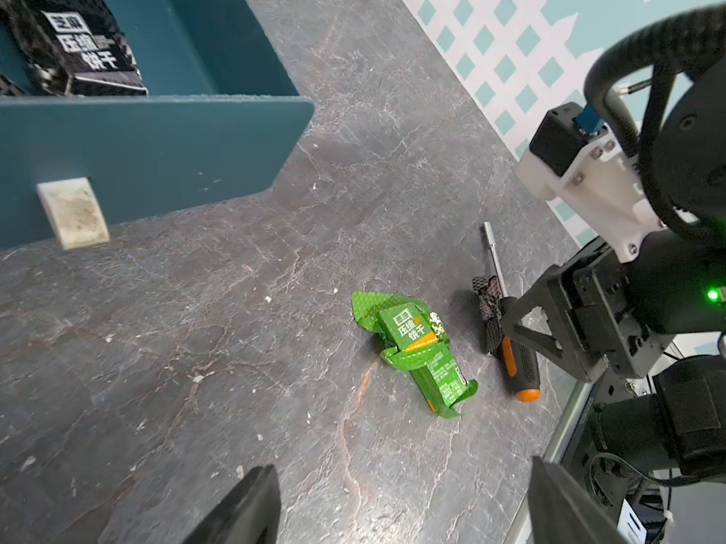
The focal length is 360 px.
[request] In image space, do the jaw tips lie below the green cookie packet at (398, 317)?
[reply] yes
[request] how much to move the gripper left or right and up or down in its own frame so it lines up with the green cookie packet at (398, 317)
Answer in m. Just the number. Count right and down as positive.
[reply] [0.001, 0.059]
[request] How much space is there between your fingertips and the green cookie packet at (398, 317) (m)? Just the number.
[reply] 0.185
